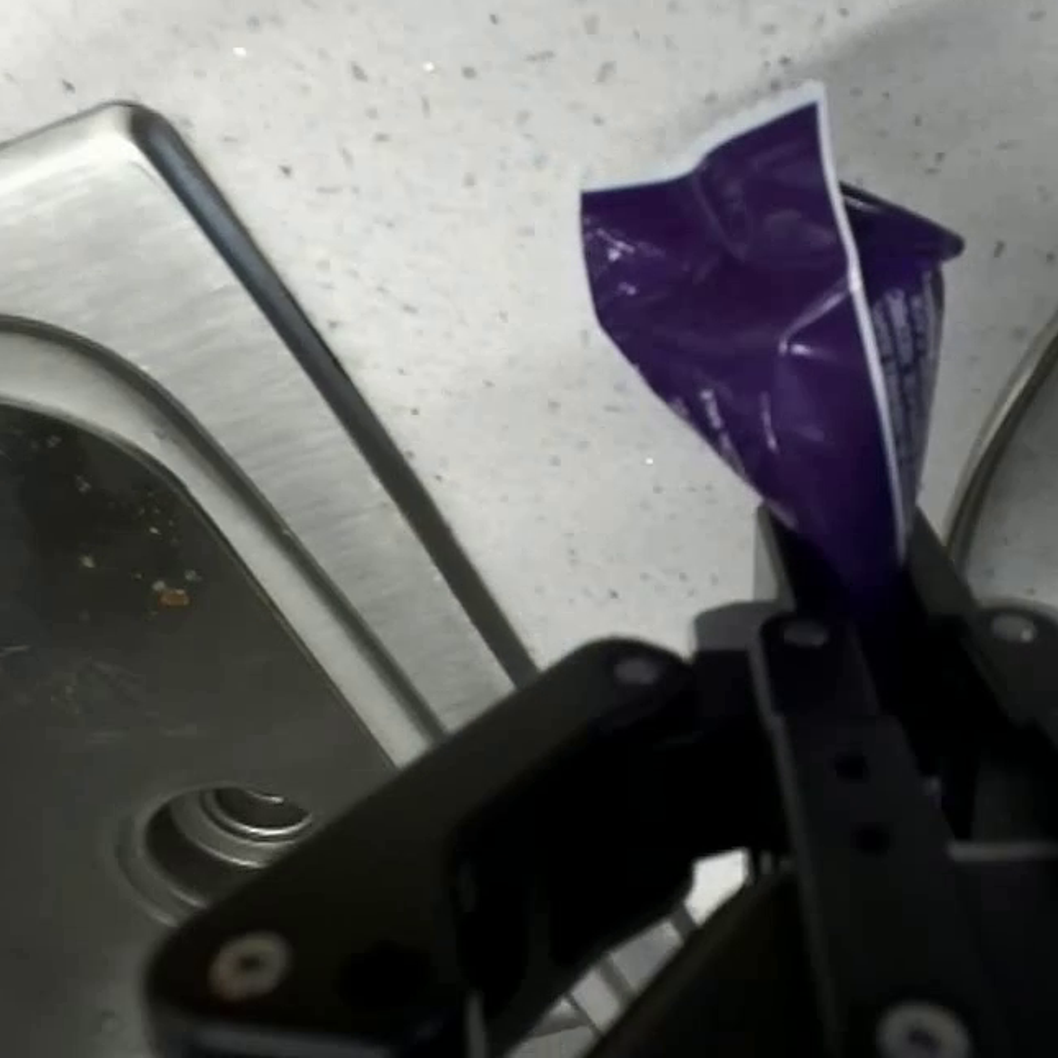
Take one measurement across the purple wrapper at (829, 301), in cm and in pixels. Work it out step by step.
Actual span ≈ 3.7 cm
Endpoints: (692, 430), (920, 217)
Span in pixels = √((920 - 692)² + (430 - 217)²) = 312 px
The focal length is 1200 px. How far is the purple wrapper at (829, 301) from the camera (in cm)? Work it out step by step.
Depth = focal length · actual span / span in pixels = 1200 · 3.7 / 312 = 14.2 cm
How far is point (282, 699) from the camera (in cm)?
47.8
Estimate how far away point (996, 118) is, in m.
0.22
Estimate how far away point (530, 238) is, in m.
0.23
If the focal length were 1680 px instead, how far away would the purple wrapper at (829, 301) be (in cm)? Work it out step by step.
Depth = focal length · actual span / span in pixels = 1680 · 3.7 / 312 = 19.9 cm
